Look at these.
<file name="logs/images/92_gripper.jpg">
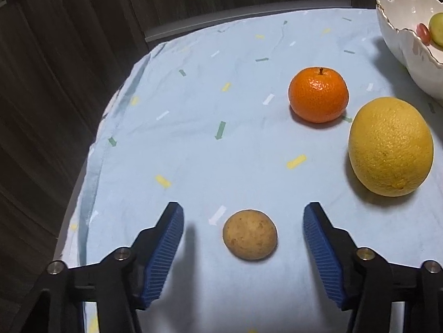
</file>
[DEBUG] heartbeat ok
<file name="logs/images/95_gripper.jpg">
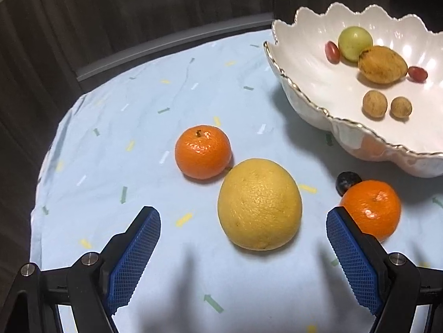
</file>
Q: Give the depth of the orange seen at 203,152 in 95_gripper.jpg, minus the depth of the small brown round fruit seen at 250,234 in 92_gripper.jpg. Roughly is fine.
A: 7 centimeters
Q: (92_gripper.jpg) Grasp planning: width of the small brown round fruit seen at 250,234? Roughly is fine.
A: About 3 centimeters
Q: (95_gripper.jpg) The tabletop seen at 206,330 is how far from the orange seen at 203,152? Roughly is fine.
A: About 13 centimeters
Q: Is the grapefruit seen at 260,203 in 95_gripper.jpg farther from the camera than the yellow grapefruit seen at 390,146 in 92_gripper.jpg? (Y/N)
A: Y
